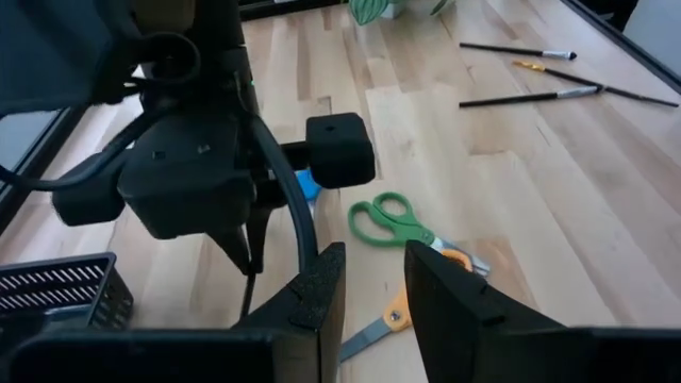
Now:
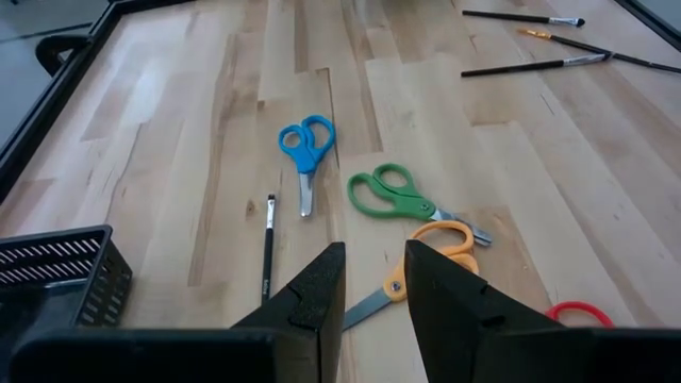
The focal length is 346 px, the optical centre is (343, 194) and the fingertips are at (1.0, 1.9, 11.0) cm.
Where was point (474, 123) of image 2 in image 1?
[471, 153]
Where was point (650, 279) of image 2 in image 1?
[649, 310]
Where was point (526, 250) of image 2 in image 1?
[524, 279]
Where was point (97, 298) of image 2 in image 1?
[99, 325]
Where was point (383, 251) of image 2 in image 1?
[383, 280]
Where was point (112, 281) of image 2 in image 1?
[113, 307]
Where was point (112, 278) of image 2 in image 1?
[113, 304]
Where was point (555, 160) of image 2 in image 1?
[552, 189]
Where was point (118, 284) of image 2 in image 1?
[120, 310]
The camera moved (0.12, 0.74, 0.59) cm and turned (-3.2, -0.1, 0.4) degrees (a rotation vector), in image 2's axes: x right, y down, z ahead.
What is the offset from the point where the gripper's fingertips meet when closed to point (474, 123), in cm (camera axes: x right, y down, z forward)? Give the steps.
Match in image 1: (471, 153)
Lens distortion: small
Without the rotation = (471, 153) rotated by (3.2, 0.1, -0.4) degrees = (472, 132)
Shift in y = 132 - 123 = 9 px, too small to triangulate
Depth by eye ~ 33.4 cm
Right of the camera = (x - centre x) * depth / focal length = (474 - 343) * 33.4 / 346 = 12.6 cm
Down from the camera = (y - centre y) * depth / focal length = (123 - 194) * 33.4 / 346 = -6.9 cm
Offset = (right, down, depth) - fingertips = (12.6, -6.9, 33.4) - (1.0, 1.9, 11.0) = (11.6, -8.8, 22.4) cm
Between the fingers? no
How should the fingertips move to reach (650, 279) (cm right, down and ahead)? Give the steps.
Match in image 1: (649, 310)
Lens distortion: small
Without the rotation = (649, 310) rotated by (3.2, 0.1, -0.4) degrees = (646, 287)
Shift in y = 287 - 279 = 8 px, too small to triangulate
Depth by eye ~ 22.6 cm
Right of the camera ~ 20.4 cm
Down from the camera ~ 5.6 cm
Offset = (right, down, depth) - fingertips = (20.4, 5.6, 22.6) - (1.0, 1.9, 11.0) = (19.4, 3.7, 11.6) cm
Between the fingers? no
